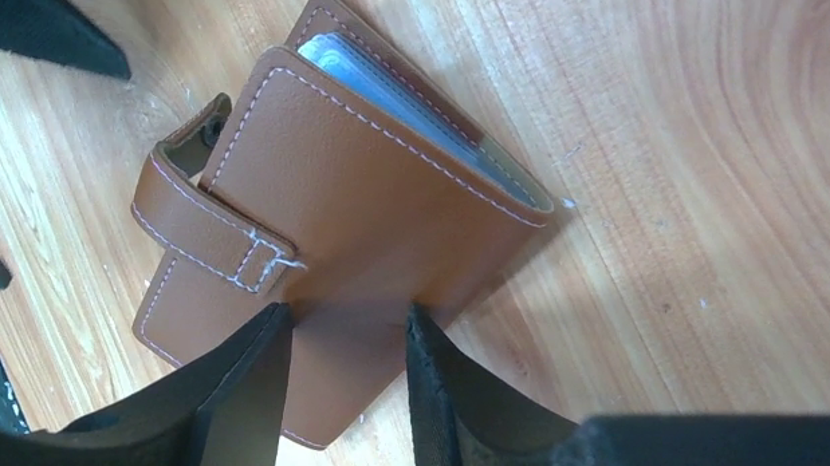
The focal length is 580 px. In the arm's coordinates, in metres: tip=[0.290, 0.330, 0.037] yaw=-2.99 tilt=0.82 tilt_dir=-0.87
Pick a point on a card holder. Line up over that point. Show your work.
Card holder: at (342, 220)
Where the gripper would land: (344, 316)
Error right in the picture ≈ 0.006 m
Error up in the picture ≈ 0.026 m
Picture right, in the arm's axes = (cos(yaw), sin(yaw)) = (cos(-2.99), sin(-2.99)) = (-0.989, -0.151)
Picture up, in the arm's axes = (-sin(yaw), cos(yaw)) = (0.151, -0.989)
Move = error right × picture right + error up × picture up = 0.006 × (-0.989, -0.151) + 0.026 × (0.151, -0.989) = (-0.002, -0.027) m
Goal = tip + move = (0.290, 0.330) + (-0.002, -0.027) = (0.288, 0.303) m
Distance to move = √((-0.002)² + (-0.027)²) = 0.027 m
Lined up before moving (within 0.02 m)? 0.027 ≥ 0.02, so no
